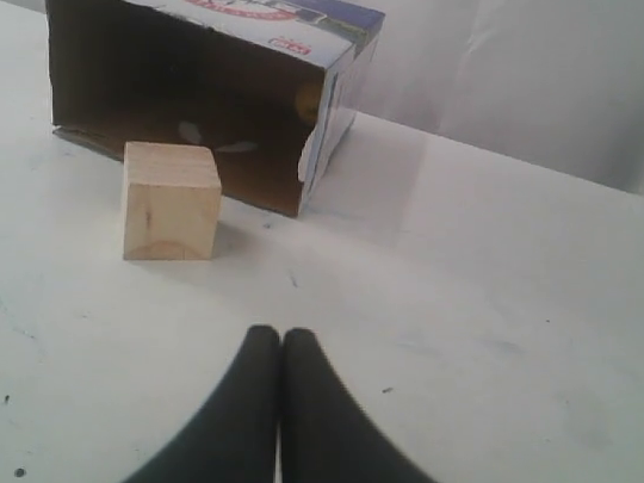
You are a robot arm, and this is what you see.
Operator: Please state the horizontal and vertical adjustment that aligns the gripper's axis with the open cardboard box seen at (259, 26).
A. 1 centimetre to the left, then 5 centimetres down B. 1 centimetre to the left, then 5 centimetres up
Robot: B
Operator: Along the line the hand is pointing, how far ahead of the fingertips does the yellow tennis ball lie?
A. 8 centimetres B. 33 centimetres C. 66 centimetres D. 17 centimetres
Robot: B
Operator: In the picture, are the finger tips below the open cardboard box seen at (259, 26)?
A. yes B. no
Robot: A
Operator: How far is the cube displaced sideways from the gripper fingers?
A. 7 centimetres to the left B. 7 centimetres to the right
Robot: A
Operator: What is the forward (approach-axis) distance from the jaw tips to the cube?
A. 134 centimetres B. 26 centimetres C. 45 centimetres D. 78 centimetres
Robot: B
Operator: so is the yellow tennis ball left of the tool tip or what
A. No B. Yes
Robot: A
